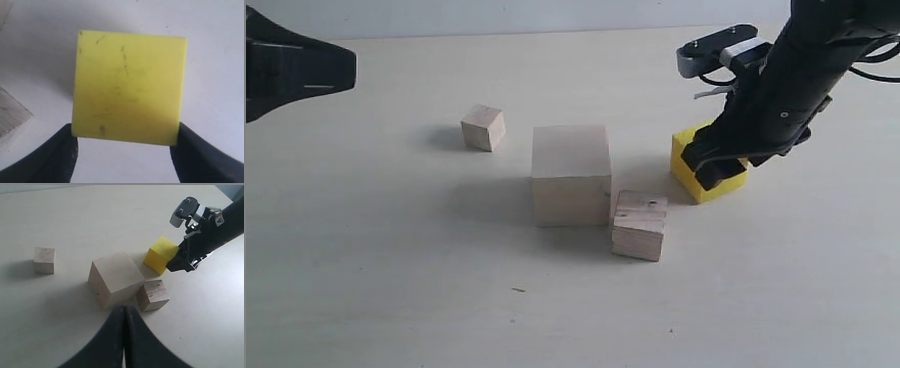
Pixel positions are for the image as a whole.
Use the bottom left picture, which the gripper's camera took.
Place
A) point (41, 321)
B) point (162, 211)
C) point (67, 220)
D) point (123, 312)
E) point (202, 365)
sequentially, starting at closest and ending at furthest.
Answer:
point (123, 312) → point (41, 321) → point (202, 365) → point (67, 220) → point (162, 211)

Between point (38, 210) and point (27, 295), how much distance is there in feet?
0.821

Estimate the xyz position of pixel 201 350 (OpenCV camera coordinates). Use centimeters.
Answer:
(16.8, 15.6, 42.9)

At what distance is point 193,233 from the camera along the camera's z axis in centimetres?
39.7

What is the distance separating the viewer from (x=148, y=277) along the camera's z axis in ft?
1.637

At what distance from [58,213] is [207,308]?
459mm

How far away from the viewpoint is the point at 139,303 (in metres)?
0.446

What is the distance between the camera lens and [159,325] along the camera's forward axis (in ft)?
1.426

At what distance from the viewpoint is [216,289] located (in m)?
0.536

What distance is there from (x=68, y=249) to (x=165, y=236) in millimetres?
295

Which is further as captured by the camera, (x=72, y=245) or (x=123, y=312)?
(x=72, y=245)

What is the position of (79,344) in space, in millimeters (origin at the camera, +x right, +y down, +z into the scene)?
(-78, 125, 373)

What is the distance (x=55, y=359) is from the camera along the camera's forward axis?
1.153ft

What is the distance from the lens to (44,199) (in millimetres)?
553

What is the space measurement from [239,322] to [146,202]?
45.4 cm

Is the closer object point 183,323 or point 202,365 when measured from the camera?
point 202,365

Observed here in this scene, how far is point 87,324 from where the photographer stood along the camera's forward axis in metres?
0.397

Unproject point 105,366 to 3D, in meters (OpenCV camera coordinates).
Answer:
(-0.005, 0.027, 0.062)

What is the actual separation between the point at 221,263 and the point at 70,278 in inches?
17.44

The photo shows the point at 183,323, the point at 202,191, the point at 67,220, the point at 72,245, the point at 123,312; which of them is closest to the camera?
the point at 123,312

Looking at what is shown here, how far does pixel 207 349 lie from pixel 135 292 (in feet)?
0.640

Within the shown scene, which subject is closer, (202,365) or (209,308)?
(202,365)

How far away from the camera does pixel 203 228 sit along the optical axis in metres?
0.380
